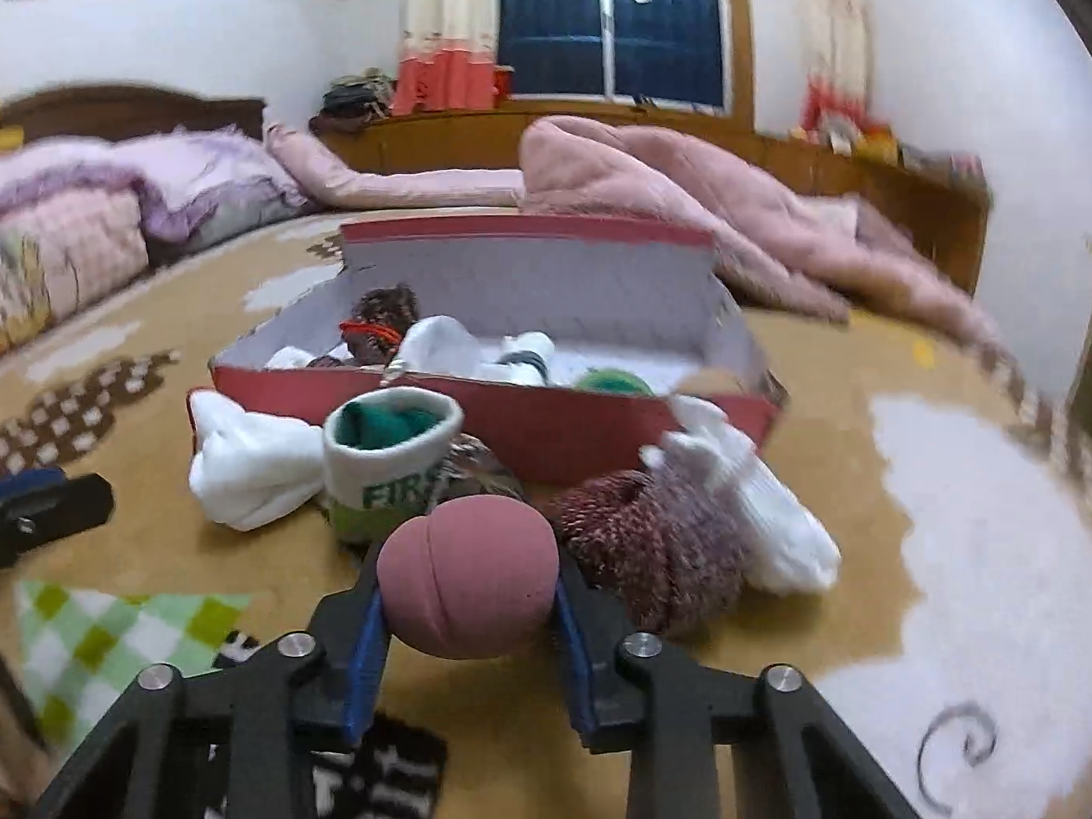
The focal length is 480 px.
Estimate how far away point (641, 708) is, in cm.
6.4
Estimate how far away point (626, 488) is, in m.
0.135
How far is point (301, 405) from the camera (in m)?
0.220
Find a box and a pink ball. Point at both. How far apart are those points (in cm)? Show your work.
Box: pixel (628, 294), depth ≈ 31.0 cm
Pink ball: pixel (467, 577), depth ≈ 9.6 cm
Gap across the image ≈ 16.3 cm
Depth gap = 31.0 - 9.6 = 21.4 cm
Total distance = √(gap across the image² + depth gap²) = √(16.3² + 21.4²) = 26.9 cm
